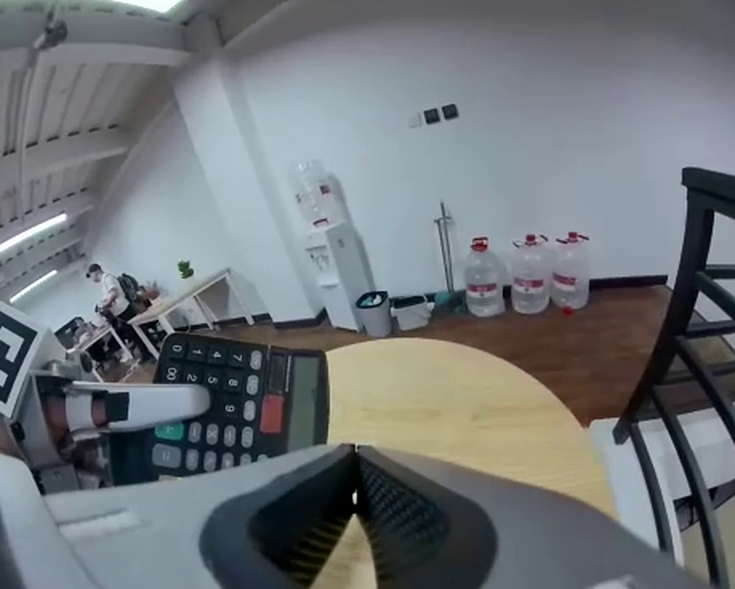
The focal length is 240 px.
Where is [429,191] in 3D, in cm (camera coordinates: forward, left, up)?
(157.2, -41.7, 69.5)

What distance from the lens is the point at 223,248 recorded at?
7.458ft

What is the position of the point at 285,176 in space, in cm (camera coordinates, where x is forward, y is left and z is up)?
(176.0, 61.7, 92.6)

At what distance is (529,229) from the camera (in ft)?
4.835

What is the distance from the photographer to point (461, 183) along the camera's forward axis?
1491mm

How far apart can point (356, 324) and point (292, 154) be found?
137.8 cm

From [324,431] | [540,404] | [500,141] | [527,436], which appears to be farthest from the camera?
[500,141]

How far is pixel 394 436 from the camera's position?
288 millimetres

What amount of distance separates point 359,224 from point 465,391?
5.380 ft

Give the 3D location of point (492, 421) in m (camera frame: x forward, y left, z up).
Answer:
(0.267, -0.164, -0.159)

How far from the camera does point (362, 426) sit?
0.315 m

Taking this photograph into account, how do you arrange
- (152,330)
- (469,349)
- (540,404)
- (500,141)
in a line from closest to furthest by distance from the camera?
(540,404) < (469,349) < (500,141) < (152,330)

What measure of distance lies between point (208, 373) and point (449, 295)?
5.808ft

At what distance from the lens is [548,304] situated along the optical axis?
151.2 centimetres

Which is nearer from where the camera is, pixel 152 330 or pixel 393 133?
pixel 393 133

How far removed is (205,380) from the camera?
16.2 cm

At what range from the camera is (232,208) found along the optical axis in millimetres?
1769

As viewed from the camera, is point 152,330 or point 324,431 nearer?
point 324,431

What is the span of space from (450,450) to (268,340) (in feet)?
7.215

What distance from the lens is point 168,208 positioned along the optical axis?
7.214 ft

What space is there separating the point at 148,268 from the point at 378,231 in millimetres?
3409

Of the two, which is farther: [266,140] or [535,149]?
[266,140]

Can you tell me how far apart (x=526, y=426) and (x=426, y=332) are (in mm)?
1424
